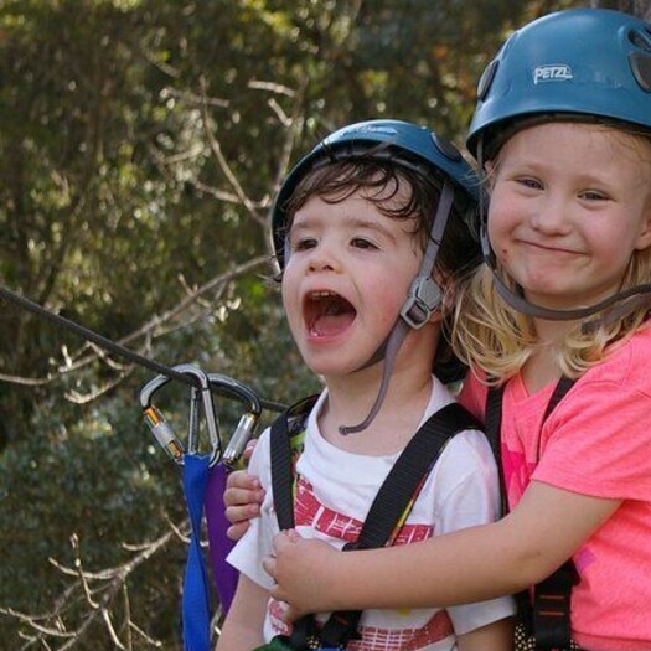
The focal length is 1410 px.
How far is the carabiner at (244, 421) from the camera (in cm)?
302.5
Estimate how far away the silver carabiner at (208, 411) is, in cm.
302.7
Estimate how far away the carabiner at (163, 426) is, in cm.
301.0
